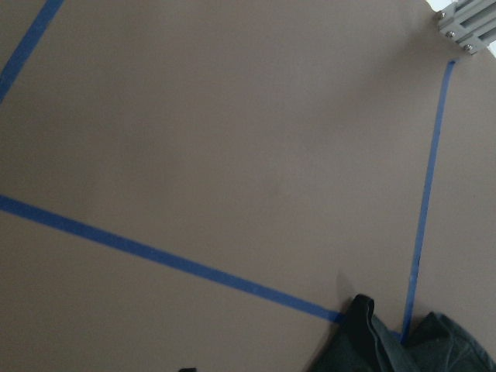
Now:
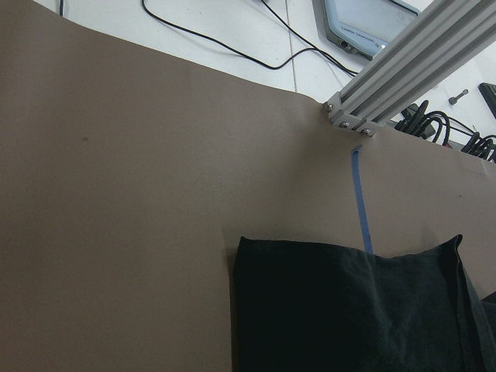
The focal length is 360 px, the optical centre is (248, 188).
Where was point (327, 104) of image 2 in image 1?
[441, 12]
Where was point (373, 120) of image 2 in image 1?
[479, 37]
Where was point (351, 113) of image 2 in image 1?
[461, 23]
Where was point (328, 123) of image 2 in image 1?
[436, 29]
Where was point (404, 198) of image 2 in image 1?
[483, 117]
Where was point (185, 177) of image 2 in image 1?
[305, 28]
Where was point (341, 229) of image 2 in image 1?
[417, 117]
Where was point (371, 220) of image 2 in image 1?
[446, 122]
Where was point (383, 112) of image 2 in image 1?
[490, 31]
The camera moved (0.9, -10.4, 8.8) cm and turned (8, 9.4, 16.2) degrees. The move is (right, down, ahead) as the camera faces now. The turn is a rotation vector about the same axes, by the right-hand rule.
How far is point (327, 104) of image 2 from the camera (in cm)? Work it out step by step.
Same point in image 1: (441, 12)
Lens distortion: small
Corrected for the turn = (441, 12) rotated by (-8, -9.4, -16.2) degrees = (320, 45)
Shift in y = 45 - 104 = -59 px
Pixels from centre = 45 - 188 = -143 px
Depth = (focal length * move down - pixels from centre * move ahead) / shift = (360 * (-10.4) - (-143) * 8.8) / (-59) = (-3744 - (-1258.4)) / (-59) = -2485.6 / (-59) = 42.1 cm
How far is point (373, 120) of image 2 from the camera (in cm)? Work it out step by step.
Same point in image 1: (479, 37)
Lens distortion: small
Corrected for the turn = (479, 37) rotated by (-8, -9.4, -16.2) degrees = (357, 59)
Shift in y = 59 - 120 = -61 px
Pixels from centre = 59 - 188 = -129 px
Depth = (focal length * move down - pixels from centre * move ahead) / shift = (360 * (-10.4) - (-129) * 8.8) / (-61) = (-3744 - (-1135.2)) / (-61) = -2608.8 / (-61) = 42.8 cm
